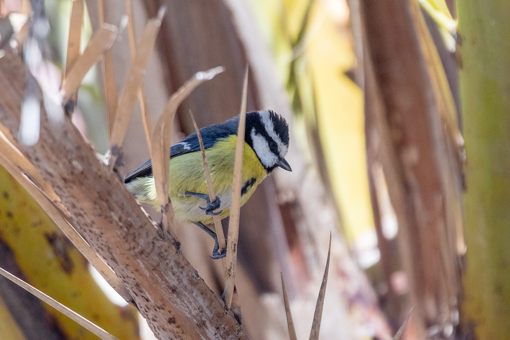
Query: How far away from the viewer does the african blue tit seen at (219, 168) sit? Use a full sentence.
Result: Relative to the camera, the african blue tit seen at (219, 168) sits at a depth of 13.0 in.
